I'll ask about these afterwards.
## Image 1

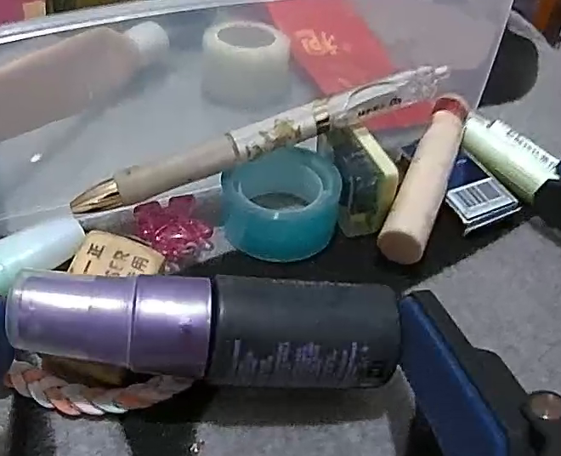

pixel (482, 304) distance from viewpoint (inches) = 6.3
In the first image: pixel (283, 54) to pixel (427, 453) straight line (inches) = 4.8
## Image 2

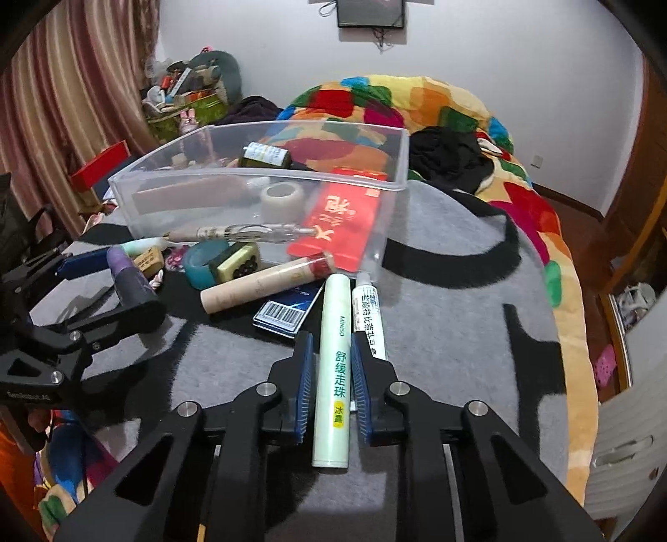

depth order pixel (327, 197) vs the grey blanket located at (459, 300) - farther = grey blanket located at (459, 300)
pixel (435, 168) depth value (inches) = 21.1
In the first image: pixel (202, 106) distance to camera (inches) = 6.1
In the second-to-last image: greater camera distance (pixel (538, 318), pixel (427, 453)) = pixel (538, 318)
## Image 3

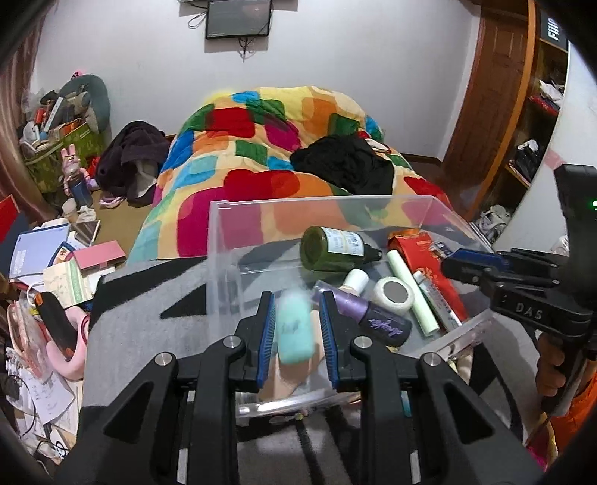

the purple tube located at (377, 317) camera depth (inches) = 6.4
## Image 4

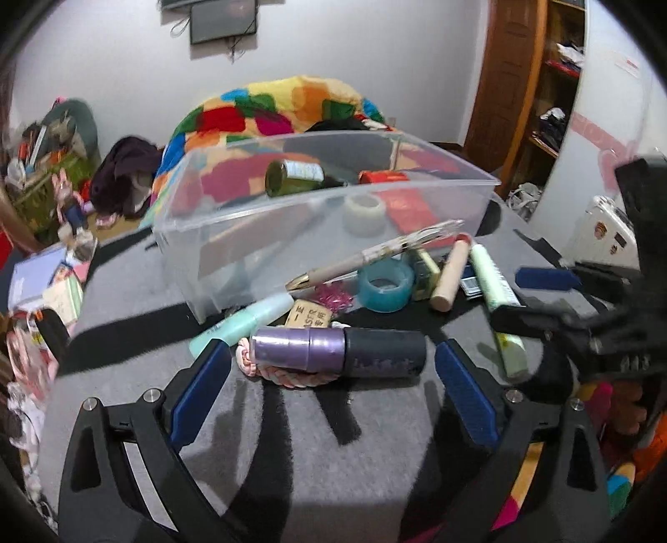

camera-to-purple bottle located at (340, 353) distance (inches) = 4.6
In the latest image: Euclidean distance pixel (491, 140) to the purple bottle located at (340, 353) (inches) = 95.5
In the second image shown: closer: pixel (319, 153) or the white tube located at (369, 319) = white tube located at (369, 319)
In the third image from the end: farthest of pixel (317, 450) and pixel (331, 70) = pixel (331, 70)
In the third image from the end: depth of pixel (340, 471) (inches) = 3.5
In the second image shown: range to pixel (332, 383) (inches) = 4.2
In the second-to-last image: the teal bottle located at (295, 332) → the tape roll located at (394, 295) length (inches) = 4.7
